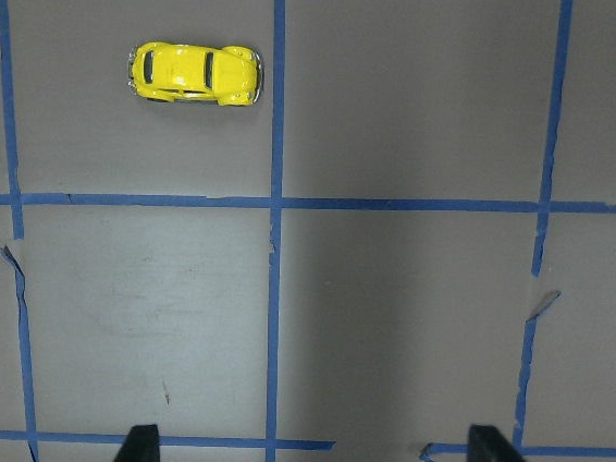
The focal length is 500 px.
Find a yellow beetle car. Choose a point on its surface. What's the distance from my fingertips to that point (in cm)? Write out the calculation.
Where the fingertips would meet: at (309, 437), depth ≈ 16.0 cm
Yellow beetle car: at (167, 72), depth ≈ 41.5 cm
Forward = object depth - fingertip depth = 41.5 - 16.0 = 25.5 cm
Right of the fingertips ≈ -9.9 cm
Down from the fingertips ≈ -20.8 cm
Straight-line distance = √(forward² + right² + down²) = √(25.5² + (-9.9)² + (-20.8)²) = 34.4 cm
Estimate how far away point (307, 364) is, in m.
0.486
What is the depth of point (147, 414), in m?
0.500
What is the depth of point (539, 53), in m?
0.431
